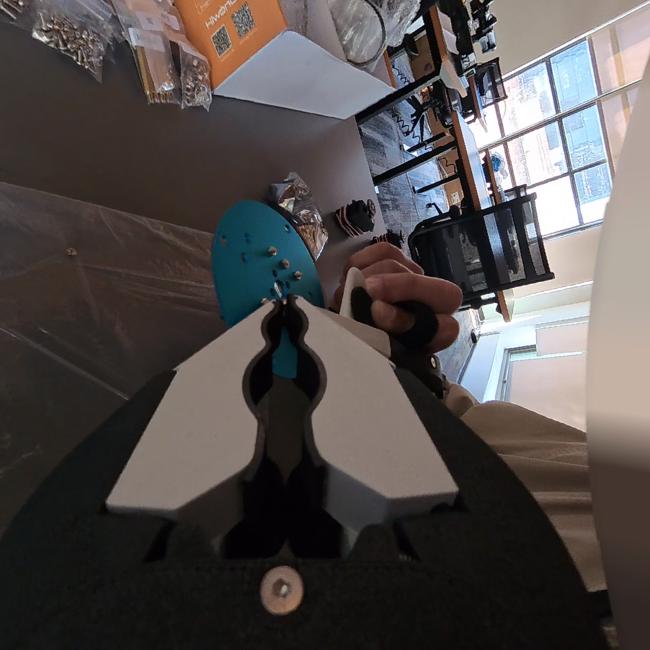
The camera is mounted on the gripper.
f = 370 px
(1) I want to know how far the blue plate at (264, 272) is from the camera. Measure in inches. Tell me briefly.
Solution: Close to 6.1 inches.
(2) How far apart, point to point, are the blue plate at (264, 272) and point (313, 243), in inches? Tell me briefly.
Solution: Straight line: 9.1 inches.
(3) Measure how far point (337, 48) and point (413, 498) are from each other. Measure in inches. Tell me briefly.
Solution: About 19.4 inches apart.
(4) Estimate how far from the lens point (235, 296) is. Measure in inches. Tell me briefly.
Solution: 5.4 inches.
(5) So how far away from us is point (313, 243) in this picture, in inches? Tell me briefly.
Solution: Its depth is about 14.9 inches.
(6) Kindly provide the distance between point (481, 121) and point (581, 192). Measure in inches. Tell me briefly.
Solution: Just about 101.8 inches.
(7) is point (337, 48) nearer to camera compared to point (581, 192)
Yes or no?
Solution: Yes.
